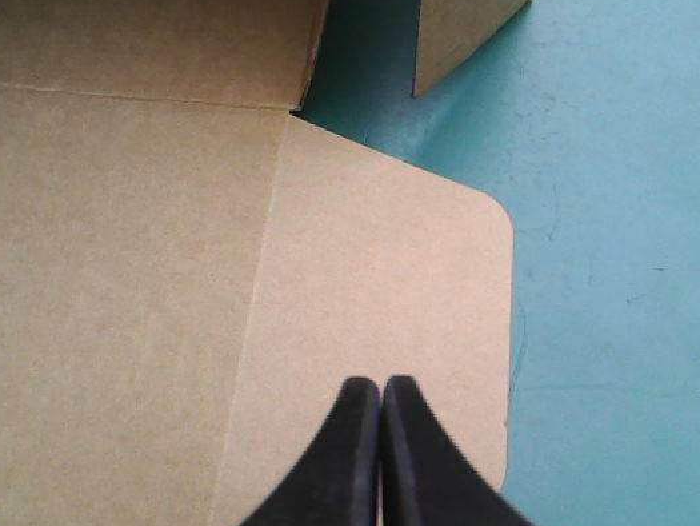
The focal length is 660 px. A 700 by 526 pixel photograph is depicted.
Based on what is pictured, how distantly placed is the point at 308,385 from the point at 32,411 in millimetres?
99

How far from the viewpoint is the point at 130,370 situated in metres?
0.247

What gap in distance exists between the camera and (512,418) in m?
0.236

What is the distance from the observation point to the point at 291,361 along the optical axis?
24.6 cm

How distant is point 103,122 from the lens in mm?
288

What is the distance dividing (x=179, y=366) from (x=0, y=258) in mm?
86

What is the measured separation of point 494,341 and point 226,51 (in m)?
0.175

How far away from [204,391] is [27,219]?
0.343 ft

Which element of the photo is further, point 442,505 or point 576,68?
point 576,68

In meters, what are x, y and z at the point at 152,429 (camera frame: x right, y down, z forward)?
(-0.070, 0.059, 0.239)

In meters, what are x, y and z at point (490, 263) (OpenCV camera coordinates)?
(0.055, 0.000, 0.259)

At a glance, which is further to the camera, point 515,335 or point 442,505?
point 515,335

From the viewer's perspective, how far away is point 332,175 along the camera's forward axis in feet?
0.904

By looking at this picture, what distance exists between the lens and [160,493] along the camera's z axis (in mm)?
231

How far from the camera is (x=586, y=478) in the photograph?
228 mm

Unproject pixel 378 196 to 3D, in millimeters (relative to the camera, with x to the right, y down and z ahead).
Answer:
(12, -27, 271)

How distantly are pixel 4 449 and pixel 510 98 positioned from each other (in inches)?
9.48

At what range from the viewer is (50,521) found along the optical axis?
0.228m

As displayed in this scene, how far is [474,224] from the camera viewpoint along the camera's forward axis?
0.869ft

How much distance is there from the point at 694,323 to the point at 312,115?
0.573 ft
